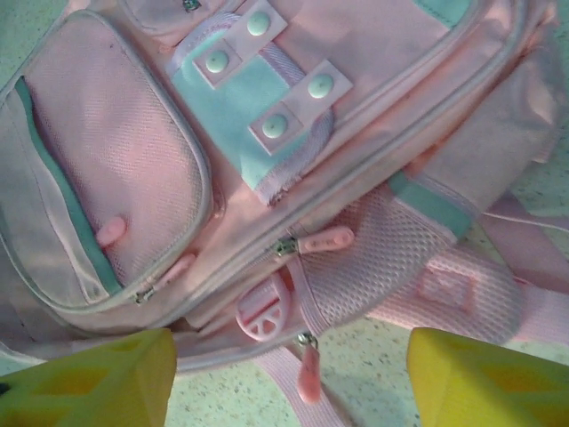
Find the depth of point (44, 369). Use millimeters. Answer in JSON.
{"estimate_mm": 69}
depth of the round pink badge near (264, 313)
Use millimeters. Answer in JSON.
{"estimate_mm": 188}
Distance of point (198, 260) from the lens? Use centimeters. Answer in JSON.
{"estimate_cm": 20.3}
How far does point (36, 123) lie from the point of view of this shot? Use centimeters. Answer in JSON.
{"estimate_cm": 26.7}
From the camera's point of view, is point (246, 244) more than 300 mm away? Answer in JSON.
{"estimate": false}
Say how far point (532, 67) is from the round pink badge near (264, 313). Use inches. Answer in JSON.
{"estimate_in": 7.0}
